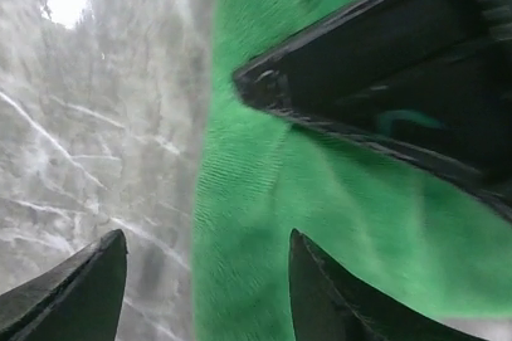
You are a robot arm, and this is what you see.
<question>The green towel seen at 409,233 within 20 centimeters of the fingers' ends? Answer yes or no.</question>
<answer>Yes.</answer>
